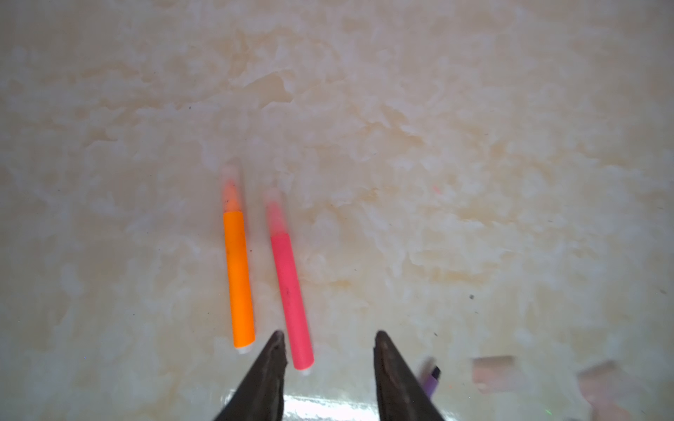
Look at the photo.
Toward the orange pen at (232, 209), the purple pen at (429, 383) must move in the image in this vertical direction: up.
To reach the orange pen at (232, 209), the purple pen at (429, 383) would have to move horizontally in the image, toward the left.
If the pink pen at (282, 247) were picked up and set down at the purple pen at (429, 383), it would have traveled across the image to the right.
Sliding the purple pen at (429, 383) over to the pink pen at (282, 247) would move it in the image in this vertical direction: up.
